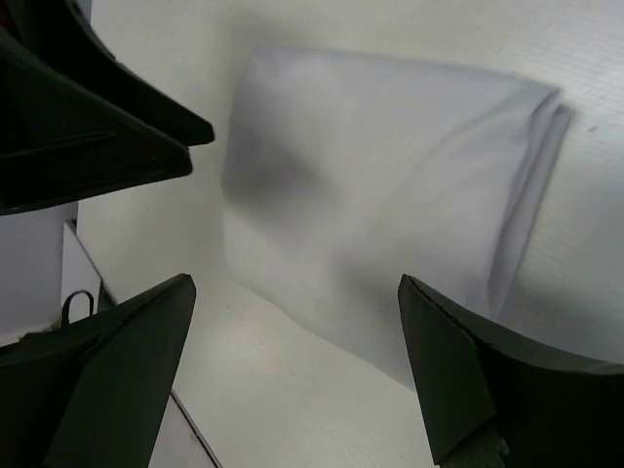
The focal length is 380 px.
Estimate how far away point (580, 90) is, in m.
0.182
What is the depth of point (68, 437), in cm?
7.3
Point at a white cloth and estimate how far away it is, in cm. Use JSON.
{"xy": [375, 170], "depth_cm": 26.4}
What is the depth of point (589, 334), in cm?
19.2
